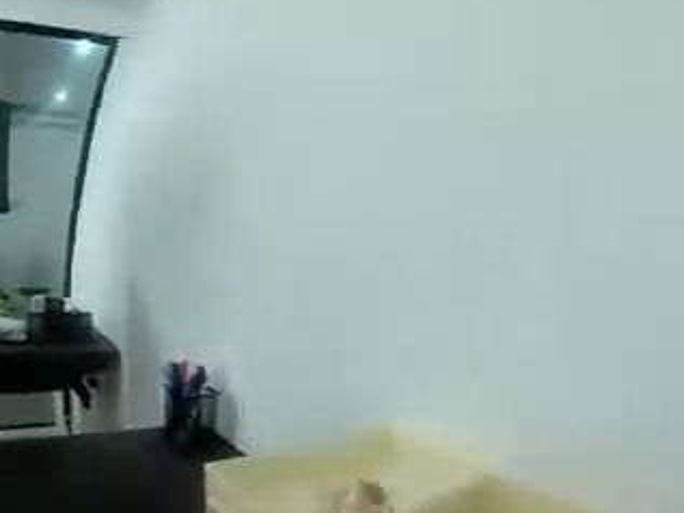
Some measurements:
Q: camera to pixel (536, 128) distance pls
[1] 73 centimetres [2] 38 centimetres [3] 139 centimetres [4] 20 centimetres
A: 2
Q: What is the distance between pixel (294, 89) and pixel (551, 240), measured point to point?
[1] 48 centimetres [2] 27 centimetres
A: 1
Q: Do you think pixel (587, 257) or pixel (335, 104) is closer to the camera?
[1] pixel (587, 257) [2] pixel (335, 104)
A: 1
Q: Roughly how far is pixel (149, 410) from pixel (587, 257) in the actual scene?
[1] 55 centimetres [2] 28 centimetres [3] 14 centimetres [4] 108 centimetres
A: 4
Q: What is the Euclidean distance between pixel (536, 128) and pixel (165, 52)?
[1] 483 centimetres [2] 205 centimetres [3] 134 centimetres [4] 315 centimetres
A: 3
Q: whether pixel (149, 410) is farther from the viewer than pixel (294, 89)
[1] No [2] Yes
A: 2
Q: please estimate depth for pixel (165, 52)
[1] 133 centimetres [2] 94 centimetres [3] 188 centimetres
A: 1
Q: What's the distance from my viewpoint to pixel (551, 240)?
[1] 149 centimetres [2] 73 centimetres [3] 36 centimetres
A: 3
